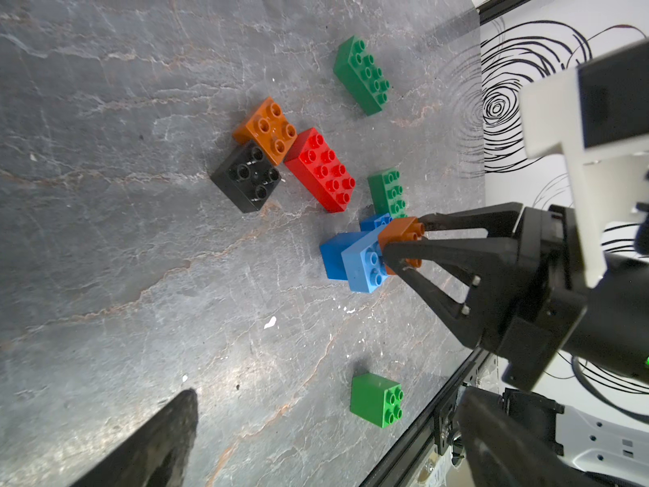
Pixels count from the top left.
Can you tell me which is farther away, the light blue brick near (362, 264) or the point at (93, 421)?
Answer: The light blue brick near (362, 264)
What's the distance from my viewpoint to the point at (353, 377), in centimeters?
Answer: ~27.8 centimeters
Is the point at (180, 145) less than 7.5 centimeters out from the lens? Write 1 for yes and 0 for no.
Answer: 0
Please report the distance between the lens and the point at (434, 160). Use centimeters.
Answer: ~44.0 centimeters
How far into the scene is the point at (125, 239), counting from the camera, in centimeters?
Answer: ~14.3 centimeters
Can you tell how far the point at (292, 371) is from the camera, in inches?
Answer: ~8.7 inches
